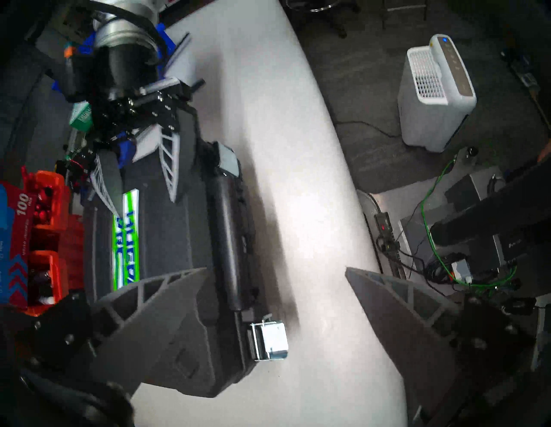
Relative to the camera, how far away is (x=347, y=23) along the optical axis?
1371 millimetres

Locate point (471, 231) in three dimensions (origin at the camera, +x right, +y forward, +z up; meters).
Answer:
(0.552, 0.505, -0.047)

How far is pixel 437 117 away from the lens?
0.767 metres

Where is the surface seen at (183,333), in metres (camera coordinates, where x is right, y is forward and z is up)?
(-0.076, 0.163, -0.099)

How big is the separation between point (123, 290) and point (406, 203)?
3.638 ft

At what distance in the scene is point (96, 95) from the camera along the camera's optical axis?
0.532 ft

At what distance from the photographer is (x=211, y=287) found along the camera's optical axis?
0.559 feet

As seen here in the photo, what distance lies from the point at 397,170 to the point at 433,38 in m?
0.662

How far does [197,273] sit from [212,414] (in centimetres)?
29.9

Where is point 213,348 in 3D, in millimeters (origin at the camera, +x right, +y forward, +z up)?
(-49, 156, -107)

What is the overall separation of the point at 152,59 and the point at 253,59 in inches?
9.02

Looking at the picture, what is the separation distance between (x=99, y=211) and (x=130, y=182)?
6.3 centimetres

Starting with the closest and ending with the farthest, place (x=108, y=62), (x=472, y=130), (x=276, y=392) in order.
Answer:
(x=108, y=62), (x=276, y=392), (x=472, y=130)

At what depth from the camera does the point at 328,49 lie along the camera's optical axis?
4.471ft

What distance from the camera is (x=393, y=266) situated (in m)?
0.890

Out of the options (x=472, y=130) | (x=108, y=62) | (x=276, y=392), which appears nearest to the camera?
(x=108, y=62)

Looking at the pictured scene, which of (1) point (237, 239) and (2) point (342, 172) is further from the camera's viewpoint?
(2) point (342, 172)

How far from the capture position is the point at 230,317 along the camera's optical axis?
17.9 cm

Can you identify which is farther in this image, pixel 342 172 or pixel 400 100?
pixel 400 100

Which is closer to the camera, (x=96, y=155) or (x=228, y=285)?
(x=228, y=285)

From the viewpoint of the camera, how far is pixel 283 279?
10.21 inches

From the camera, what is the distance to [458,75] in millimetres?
627

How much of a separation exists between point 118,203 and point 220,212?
0.438 feet
